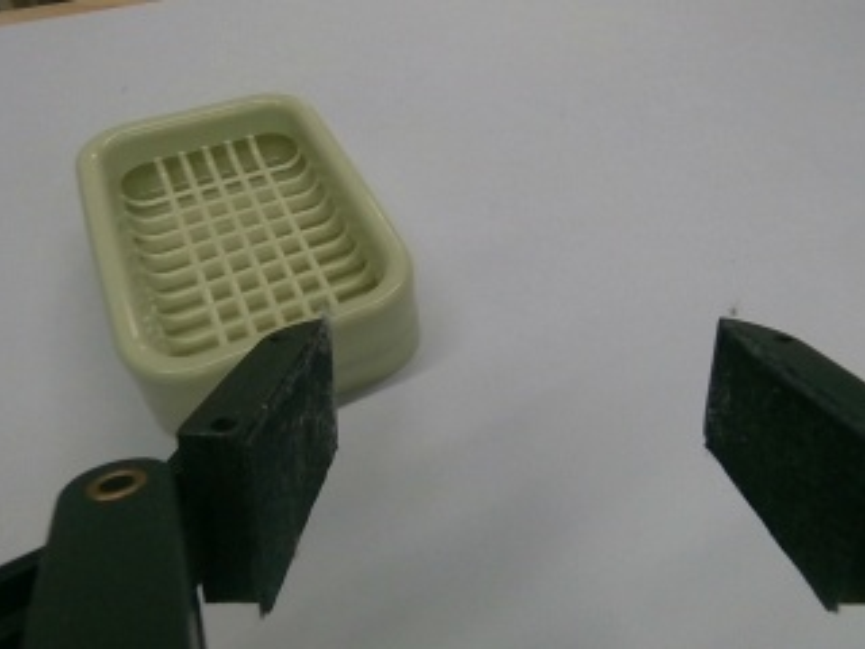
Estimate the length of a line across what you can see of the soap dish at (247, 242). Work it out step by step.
Actual span ≈ 8.6 cm
Edge pixels: (103, 288), (391, 224)
Apparent span = √((391 - 103)² + (288 - 224)²) = 295 px
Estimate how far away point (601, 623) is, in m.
0.15
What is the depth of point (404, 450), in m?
0.18
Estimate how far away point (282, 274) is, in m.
0.20
